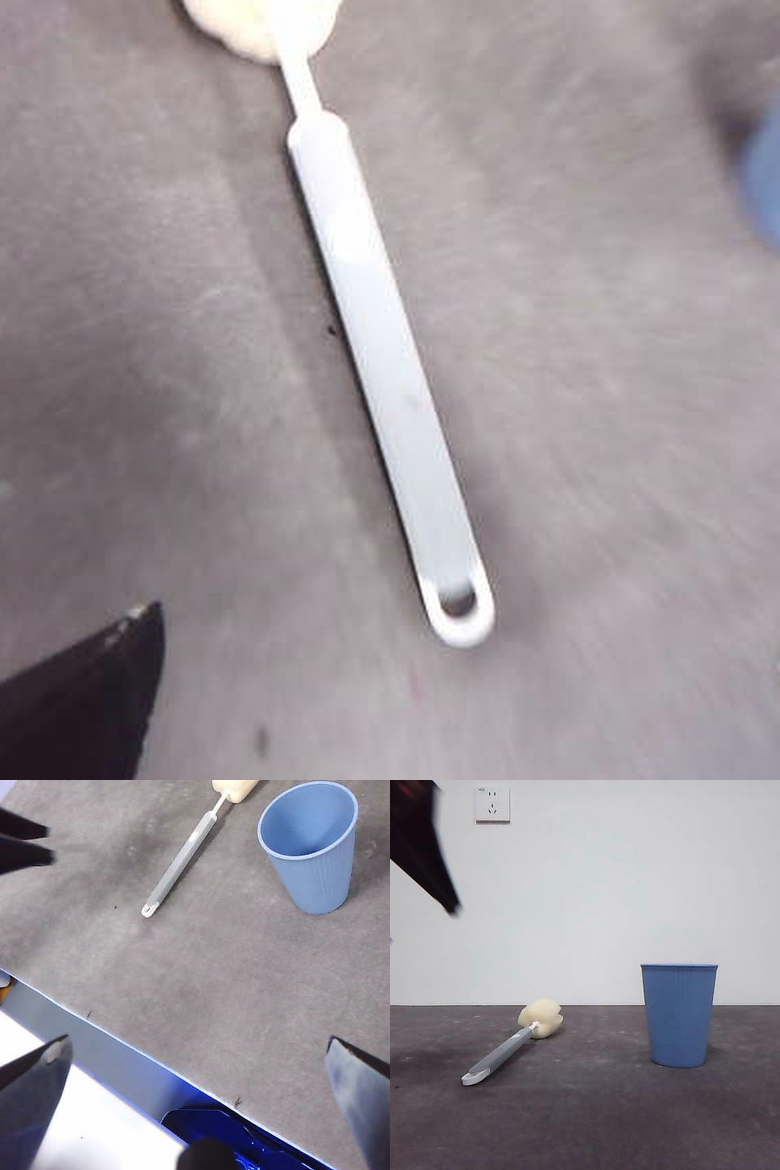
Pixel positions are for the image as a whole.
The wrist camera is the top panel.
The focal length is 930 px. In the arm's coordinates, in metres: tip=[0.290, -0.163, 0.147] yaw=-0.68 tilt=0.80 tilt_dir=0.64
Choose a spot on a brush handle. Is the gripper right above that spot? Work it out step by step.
Brush handle: at (386, 342)
Where the gripper would land: (360, 738)
Gap right in the image ≈ -0.001 m
Gap up in the image ≈ 0.111 m
Image right, in the arm's axes = (cos(yaw), sin(yaw)) = (cos(-0.68), sin(-0.68)) = (0.778, -0.629)
Image up, in the arm's axes = (-sin(yaw), cos(yaw)) = (0.629, 0.778)
Move = gap right × image right + gap up × image up = -0.001 × (0.778, -0.629) + 0.111 × (0.629, 0.778) = (0.069, 0.087) m
Target = tip + move = (0.290, -0.163) + (0.069, 0.087) = (0.359, -0.076) m
Distance to move = √(0.069² + 0.087²) = 0.111 m
Lined up (within 0.02 m)? 0.111 ≥ 0.02, so no
